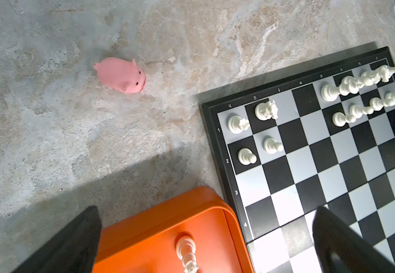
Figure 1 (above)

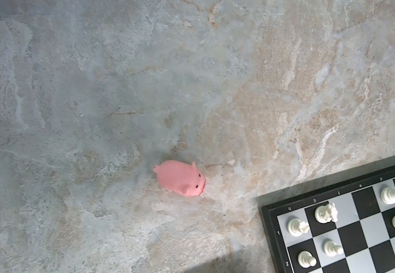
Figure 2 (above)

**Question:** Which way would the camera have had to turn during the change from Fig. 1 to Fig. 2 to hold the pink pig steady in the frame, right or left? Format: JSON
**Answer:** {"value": "right"}

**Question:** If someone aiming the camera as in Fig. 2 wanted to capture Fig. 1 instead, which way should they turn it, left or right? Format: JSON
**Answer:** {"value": "right"}

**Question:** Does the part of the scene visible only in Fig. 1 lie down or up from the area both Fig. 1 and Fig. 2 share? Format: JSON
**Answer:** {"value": "down"}

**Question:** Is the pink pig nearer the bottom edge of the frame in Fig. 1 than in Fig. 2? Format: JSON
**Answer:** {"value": "no"}

